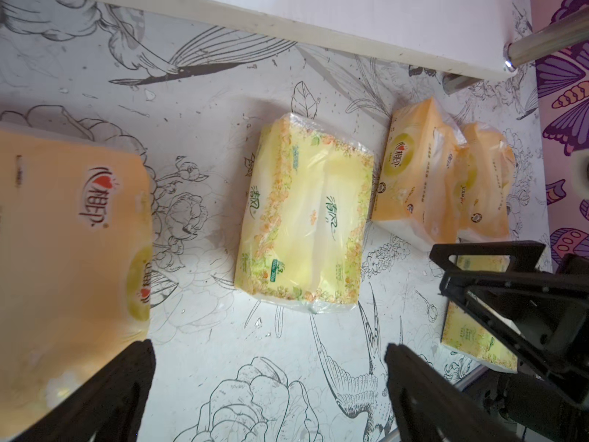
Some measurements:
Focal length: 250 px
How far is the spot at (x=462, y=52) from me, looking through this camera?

About 9.7 inches.

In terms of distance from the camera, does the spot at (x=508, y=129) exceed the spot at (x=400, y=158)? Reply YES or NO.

YES

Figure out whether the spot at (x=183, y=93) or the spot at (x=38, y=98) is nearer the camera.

It looks like the spot at (x=38, y=98) is nearer.

